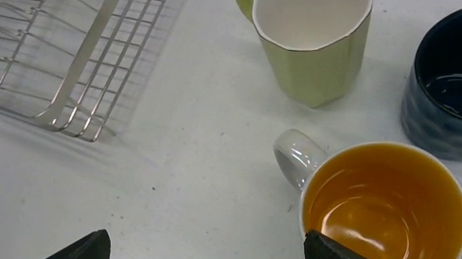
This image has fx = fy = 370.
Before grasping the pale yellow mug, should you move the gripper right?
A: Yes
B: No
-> A
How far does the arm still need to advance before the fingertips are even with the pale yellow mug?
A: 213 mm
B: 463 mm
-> A
